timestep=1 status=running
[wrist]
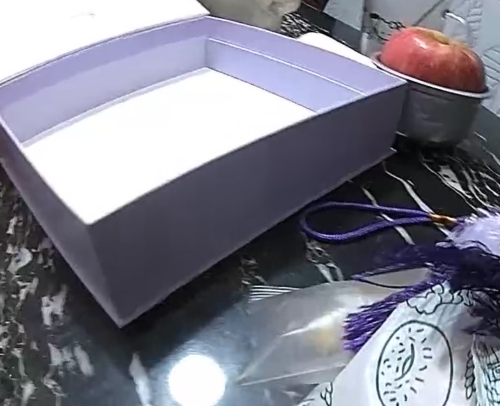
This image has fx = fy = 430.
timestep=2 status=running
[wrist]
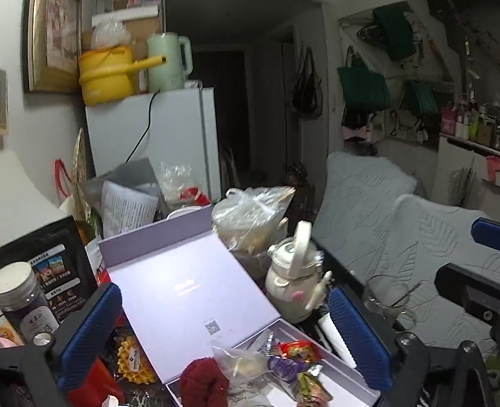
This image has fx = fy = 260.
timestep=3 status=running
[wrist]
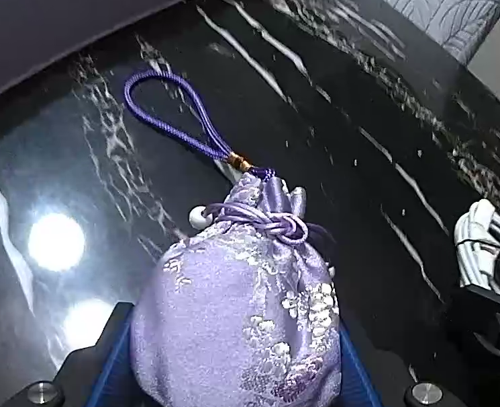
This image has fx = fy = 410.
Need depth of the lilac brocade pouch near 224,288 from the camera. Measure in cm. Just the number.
10.2

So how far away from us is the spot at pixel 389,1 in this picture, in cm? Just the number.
46.0

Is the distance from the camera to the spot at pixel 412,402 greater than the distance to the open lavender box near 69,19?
Nope.

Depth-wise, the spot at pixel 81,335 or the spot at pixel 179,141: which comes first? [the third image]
spot at pixel 81,335

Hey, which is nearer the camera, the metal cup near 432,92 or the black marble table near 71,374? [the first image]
black marble table

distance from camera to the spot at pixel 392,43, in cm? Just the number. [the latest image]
29.9

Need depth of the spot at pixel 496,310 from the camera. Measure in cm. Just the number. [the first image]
9.2

